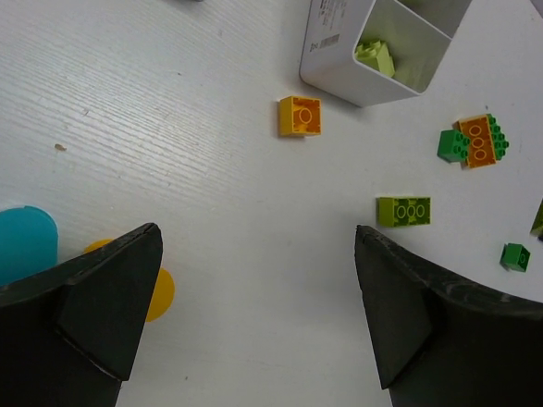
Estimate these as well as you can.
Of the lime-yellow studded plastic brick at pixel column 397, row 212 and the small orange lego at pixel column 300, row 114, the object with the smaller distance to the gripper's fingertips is the small orange lego.
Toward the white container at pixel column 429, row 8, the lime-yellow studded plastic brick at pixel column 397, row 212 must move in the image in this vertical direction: up.
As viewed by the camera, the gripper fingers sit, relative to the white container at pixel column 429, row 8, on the left.
